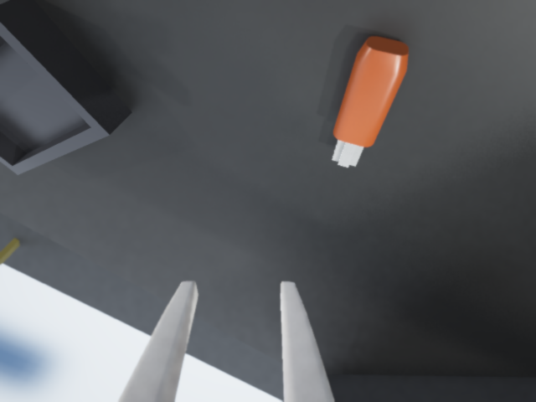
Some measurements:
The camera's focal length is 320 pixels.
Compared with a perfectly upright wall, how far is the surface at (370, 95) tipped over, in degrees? 90
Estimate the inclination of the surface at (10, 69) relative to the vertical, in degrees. 90
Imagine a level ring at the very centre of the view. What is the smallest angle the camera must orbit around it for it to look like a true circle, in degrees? 52
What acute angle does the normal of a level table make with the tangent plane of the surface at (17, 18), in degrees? 0
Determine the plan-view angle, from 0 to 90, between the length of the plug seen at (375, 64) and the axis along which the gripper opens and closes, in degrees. 85
